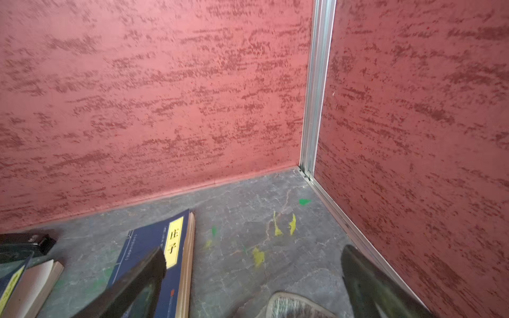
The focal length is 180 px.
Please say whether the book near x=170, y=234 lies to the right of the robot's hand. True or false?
False.

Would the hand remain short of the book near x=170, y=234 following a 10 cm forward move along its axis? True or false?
True.

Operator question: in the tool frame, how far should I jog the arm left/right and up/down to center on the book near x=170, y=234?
Left: 15.6 cm, down: 19.0 cm.

